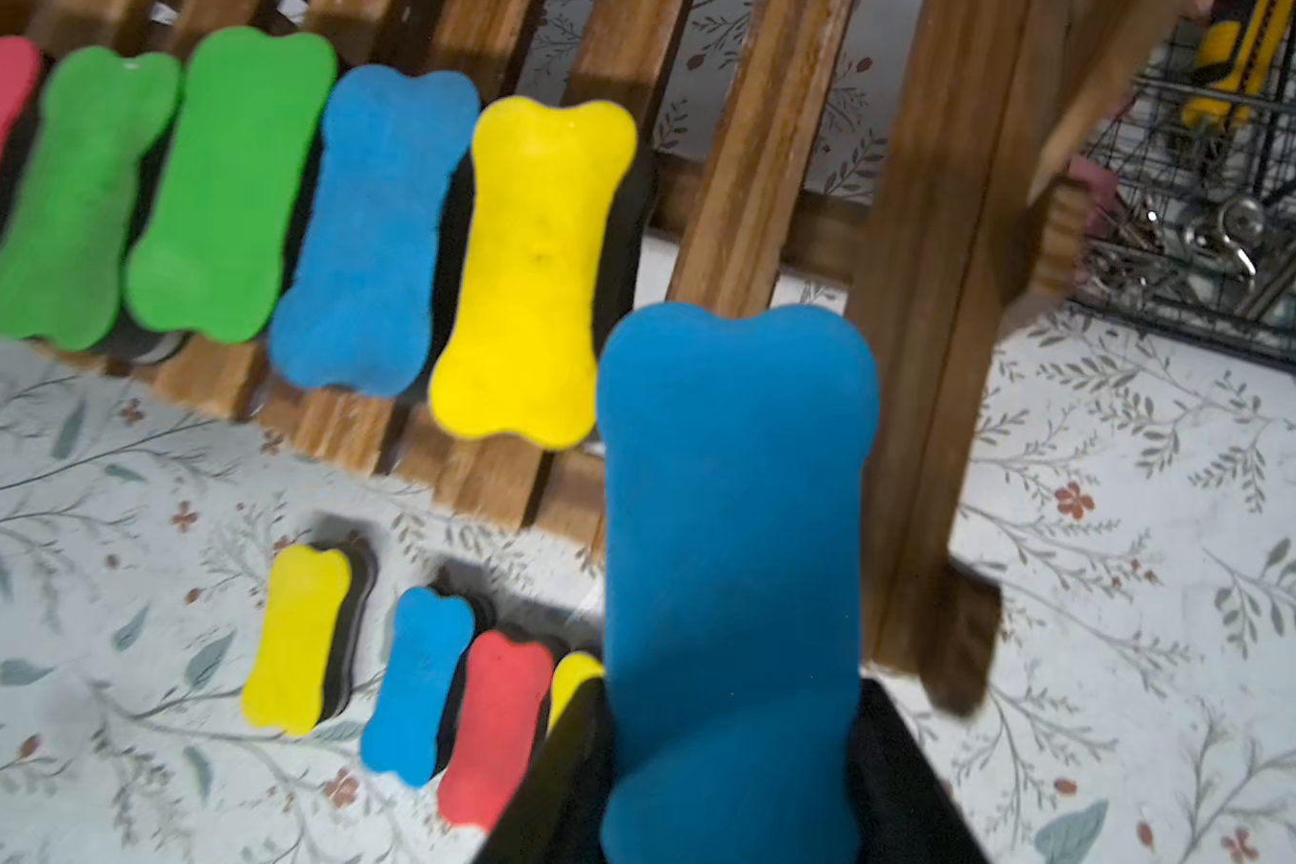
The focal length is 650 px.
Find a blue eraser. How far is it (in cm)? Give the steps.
Location: (353, 317)
Opposite edges: (340, 386), (404, 75)
Size in the image = sqrt((404 - 340)**2 + (386 - 75)**2) = 318 px
Actual size ~ 6.8 cm
Depth = focal length * actual size / size in the image = 650 * 6.8 / 318 = 13.9 cm
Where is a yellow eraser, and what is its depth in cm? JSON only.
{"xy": [308, 589], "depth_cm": 28.8}
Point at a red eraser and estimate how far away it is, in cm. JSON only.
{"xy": [506, 669], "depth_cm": 27.1}
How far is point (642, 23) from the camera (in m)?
0.166
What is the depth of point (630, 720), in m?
0.082
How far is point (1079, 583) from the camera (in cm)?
27.0
